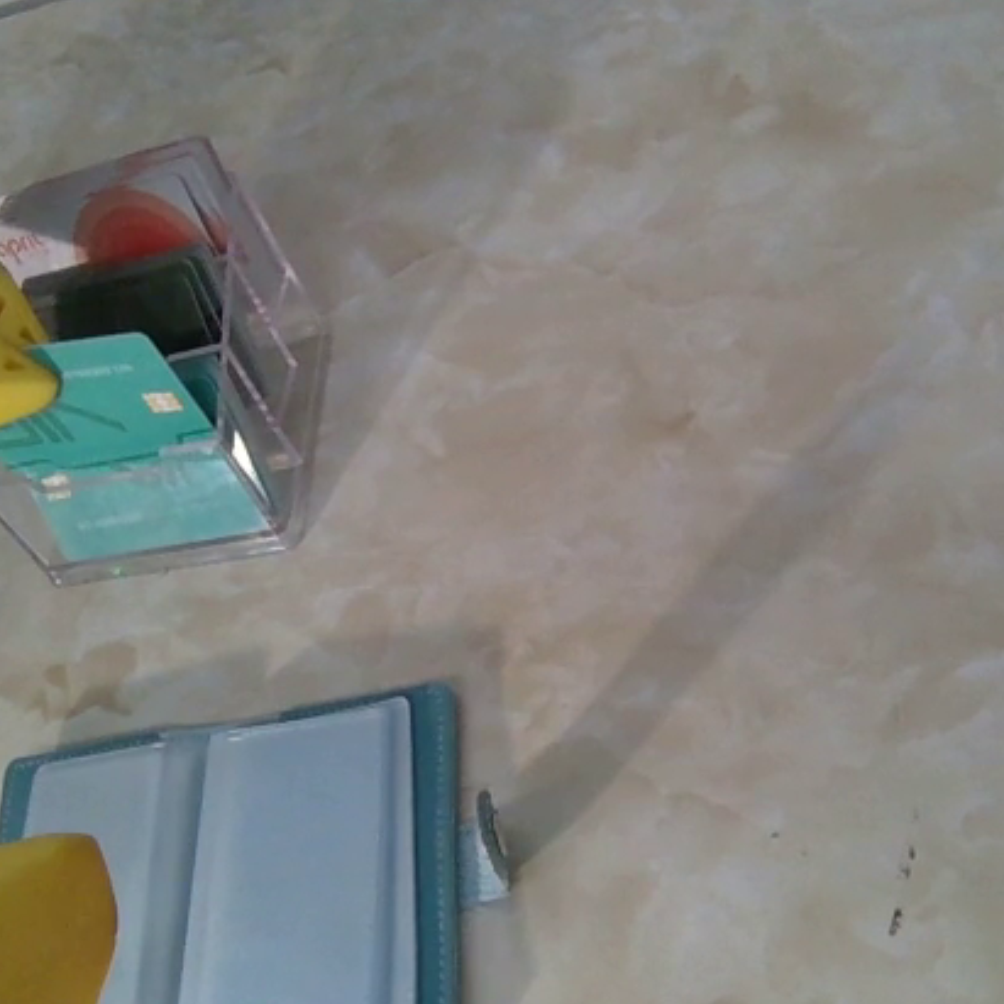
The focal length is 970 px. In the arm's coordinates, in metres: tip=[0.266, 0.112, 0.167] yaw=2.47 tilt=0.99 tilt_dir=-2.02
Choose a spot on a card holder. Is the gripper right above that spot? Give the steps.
Card holder: pixel (277, 851)
Where the gripper would land: (801, 979)
Offset right in the picture ≈ -0.141 m
Offset up in the picture ≈ 0.036 m
Picture right, in the arm's axes = (cos(yaw), sin(yaw)) = (cos(2.47), sin(2.47)) = (-0.783, 0.622)
Picture up, in the arm's axes = (-sin(yaw), cos(yaw)) = (-0.622, -0.783)
Move = offset right × picture right + offset up × picture up = -0.141 × (-0.783, 0.622) + 0.036 × (-0.622, -0.783) = (0.088, -0.116) m
Goal = tip + move = (0.266, 0.112) + (0.088, -0.116) = (0.354, -0.004) m
Distance to move = √(0.088² + (-0.116)²) = 0.146 m
Lined up (within 0.02 m)? 0.146 ≥ 0.02, so no
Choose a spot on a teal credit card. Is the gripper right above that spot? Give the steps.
Teal credit card: pixel (130, 475)
Where the gripper would land: (801, 979)
Offset right in the picture ≈ -0.196 m
Offset up in the picture ≈ 0.155 m
Picture right, in the arm's axes = (cos(yaw), sin(yaw)) = (cos(2.47), sin(2.47)) = (-0.783, 0.622)
Picture up, in the arm's axes = (-sin(yaw), cos(yaw)) = (-0.622, -0.783)
Move = offset right × picture right + offset up × picture up = -0.196 × (-0.783, 0.622) + 0.155 × (-0.622, -0.783) = (0.057, -0.243) m
Goal = tip + move = (0.266, 0.112) + (0.057, -0.243) = (0.323, -0.131) m
Distance to move = √(0.057² + (-0.243)²) = 0.250 m
Lined up (within 0.02 m)? 0.250 ≥ 0.02, so no
